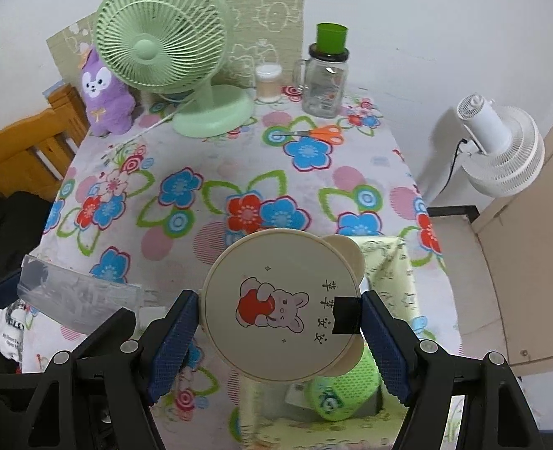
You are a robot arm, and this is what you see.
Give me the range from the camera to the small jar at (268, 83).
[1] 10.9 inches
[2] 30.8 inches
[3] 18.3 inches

3

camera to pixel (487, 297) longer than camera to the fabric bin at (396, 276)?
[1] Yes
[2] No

1

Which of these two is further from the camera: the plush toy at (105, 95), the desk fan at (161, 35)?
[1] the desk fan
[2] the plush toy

2

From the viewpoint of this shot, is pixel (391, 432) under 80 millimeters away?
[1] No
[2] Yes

1

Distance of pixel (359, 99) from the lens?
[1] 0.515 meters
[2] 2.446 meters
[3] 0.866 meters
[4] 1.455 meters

1

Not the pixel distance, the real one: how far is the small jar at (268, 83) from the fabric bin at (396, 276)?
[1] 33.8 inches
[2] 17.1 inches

2

